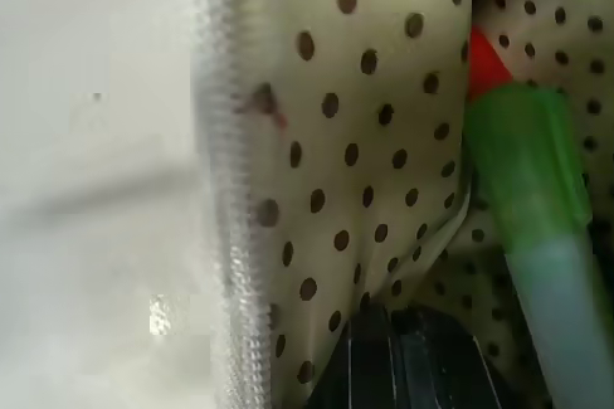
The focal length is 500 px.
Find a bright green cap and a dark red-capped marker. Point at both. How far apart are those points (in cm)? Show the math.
Bright green cap: pixel (520, 141), depth ≈ 8.7 cm
Dark red-capped marker: pixel (490, 72), depth ≈ 9.4 cm
Difference in the image plane ≈ 1.5 cm
Depth difference = 9.4 - 8.7 = 0.7 cm
Total distance = √(difference in the image plane² + depth difference²) = √(1.5² + 0.7²) = 1.7 cm
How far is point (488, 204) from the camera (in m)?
0.10
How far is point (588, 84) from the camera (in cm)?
9.6
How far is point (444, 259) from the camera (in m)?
0.11
